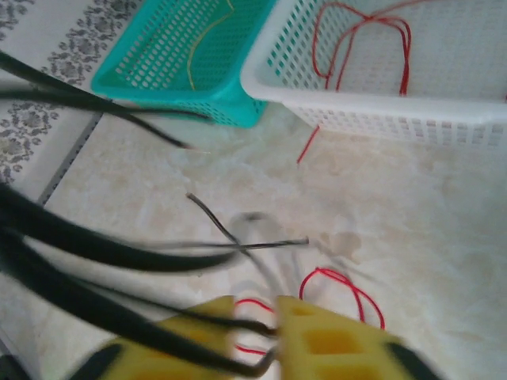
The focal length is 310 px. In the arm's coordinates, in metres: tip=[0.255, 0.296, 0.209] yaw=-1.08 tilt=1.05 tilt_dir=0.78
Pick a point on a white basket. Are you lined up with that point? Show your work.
White basket: pixel (453, 106)
Going straight down, the gripper lands at: (365, 349)
Error right in the picture ≈ 0.093 m
Error up in the picture ≈ 0.125 m
Picture right, in the arm's axes = (cos(yaw), sin(yaw)) = (cos(-1.08), sin(-1.08)) = (0.471, -0.882)
Picture up, in the arm's axes = (-sin(yaw), cos(yaw)) = (0.882, 0.471)
Move = error right × picture right + error up × picture up = 0.093 × (0.471, -0.882) + 0.125 × (0.882, 0.471) = (0.154, -0.023) m
New position = tip + move = (0.255, 0.296) + (0.154, -0.023) = (0.409, 0.273) m
Distance to move = √(0.154² + (-0.023)²) = 0.156 m
Lined up (within 0.02 m)? 0.156 ≥ 0.02, so no
